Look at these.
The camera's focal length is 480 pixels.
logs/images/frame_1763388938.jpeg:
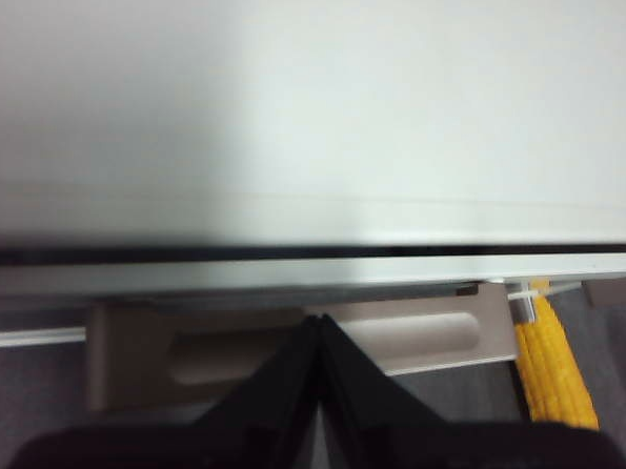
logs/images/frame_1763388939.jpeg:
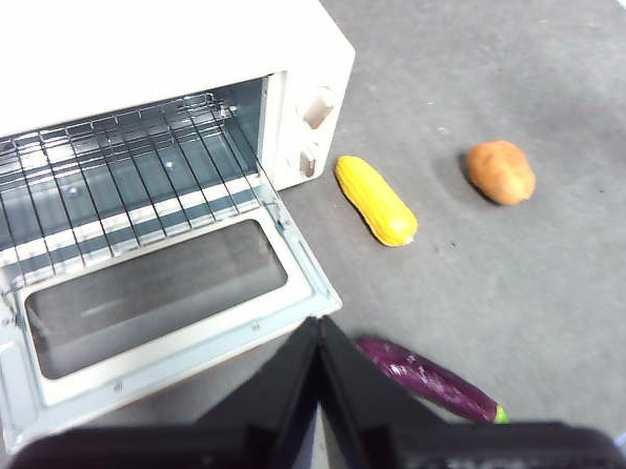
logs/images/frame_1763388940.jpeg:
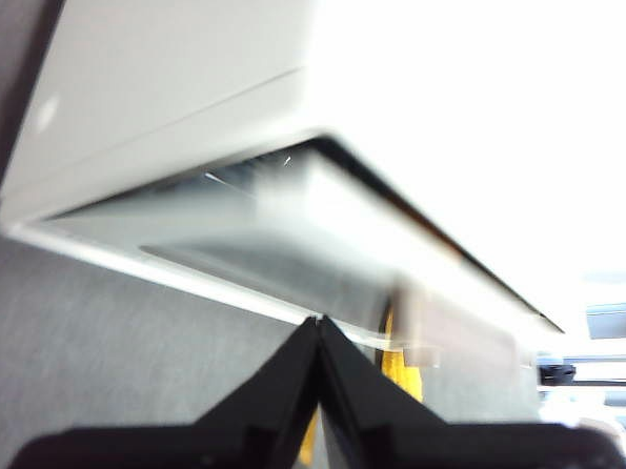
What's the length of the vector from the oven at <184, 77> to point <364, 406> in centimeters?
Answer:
about 11.2 cm
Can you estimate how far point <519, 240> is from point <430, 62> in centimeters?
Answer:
about 11.9 cm
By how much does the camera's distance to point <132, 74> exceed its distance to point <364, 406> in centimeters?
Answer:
about 8.6 cm
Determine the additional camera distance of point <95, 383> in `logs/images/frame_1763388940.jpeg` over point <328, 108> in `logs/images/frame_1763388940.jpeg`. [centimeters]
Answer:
about 14.8 cm
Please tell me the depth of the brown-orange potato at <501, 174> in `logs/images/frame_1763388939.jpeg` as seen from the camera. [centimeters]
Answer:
about 56.5 cm
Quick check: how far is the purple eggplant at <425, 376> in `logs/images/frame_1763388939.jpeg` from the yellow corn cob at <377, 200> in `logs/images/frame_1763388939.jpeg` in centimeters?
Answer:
about 19.7 cm
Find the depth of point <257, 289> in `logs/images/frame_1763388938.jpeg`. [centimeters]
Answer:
about 12.8 cm
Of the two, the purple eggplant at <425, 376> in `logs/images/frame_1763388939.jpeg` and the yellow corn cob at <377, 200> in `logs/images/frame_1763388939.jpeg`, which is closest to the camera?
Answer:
the purple eggplant
